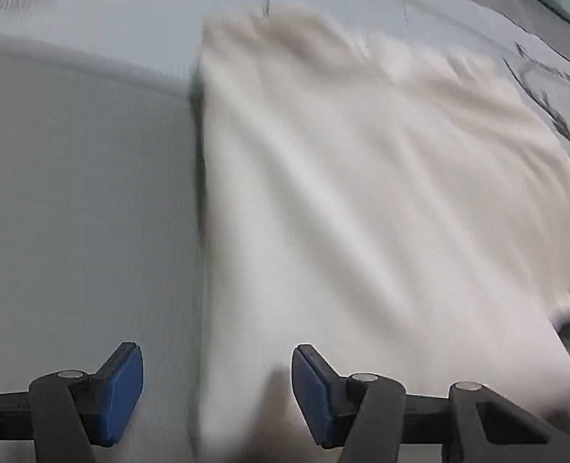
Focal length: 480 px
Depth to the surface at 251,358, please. around 18.8 cm
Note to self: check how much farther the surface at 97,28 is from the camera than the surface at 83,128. around 3.9 cm
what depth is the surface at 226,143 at around 23.6 cm
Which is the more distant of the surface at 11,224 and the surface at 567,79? the surface at 567,79
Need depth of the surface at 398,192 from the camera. around 23.4 cm
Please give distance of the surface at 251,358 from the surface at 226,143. around 10.7 cm
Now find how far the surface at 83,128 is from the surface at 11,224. around 7.2 cm
